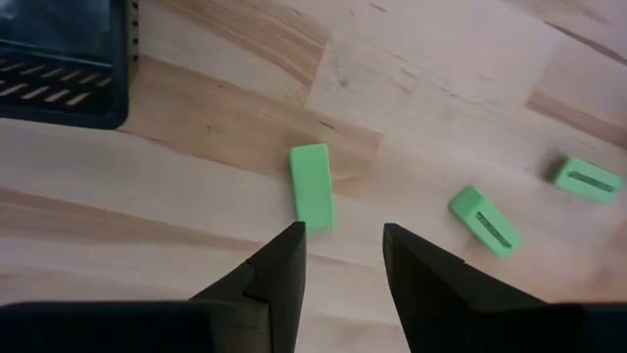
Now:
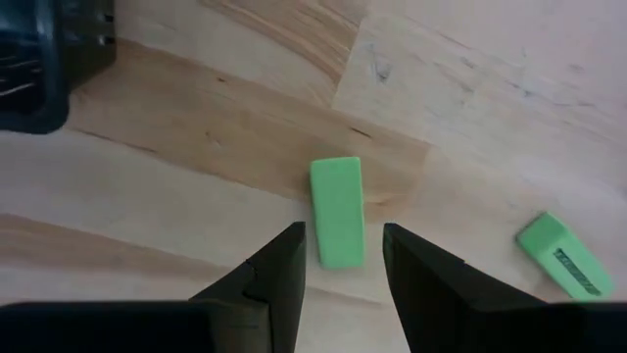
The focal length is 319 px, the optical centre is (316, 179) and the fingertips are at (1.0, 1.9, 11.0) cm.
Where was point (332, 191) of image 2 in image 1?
[307, 171]
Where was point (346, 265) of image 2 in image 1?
[317, 226]
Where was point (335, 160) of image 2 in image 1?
[309, 147]
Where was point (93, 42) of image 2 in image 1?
[130, 60]
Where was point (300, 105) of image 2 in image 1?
[281, 105]
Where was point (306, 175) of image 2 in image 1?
[286, 159]
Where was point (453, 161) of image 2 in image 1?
[399, 147]
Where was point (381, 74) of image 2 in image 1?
[342, 81]
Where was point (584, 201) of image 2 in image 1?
[498, 176]
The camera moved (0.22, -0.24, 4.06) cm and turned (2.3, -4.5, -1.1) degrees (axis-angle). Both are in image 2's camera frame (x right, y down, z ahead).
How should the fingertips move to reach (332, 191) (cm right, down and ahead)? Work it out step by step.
In image 1: (307, 171)
Lens distortion: small
Without the rotation = (307, 171) rotated by (-2.3, 4.5, 1.1) degrees = (332, 184)
Disparity in y = 184 - 191 = -7 px, too small to triangulate
Estimated depth ~ 13.3 cm
Right of the camera = (x - centre x) * depth / focal length = (332 - 316) * 13.3 / 319 = 0.7 cm
Down from the camera = (y - centre y) * depth / focal length = (191 - 179) * 13.3 / 319 = 0.5 cm
Offset = (right, down, depth) - fingertips = (0.7, 0.5, 13.3) - (1.0, 1.9, 11.0) = (-0.3, -1.4, 2.3) cm
Between the fingers? no
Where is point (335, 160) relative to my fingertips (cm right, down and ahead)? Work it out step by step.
In image 1: (309, 147)
Lens distortion: small
Without the rotation = (309, 147) rotated by (-2.3, 4.5, 1.1) degrees = (335, 160)
Disparity in x = 335 - 335 = 0 px, too small to triangulate
Estimated depth ~ 12.9 cm
Right of the camera = (x - centre x) * depth / focal length = (335 - 316) * 12.9 / 319 = 0.8 cm
Down from the camera = (y - centre y) * depth / focal length = (160 - 179) * 12.9 / 319 = -0.8 cm
Offset = (right, down, depth) - fingertips = (0.8, -0.8, 12.9) - (1.0, 1.9, 11.0) = (-0.2, -2.7, 1.9) cm
Between the fingers? no
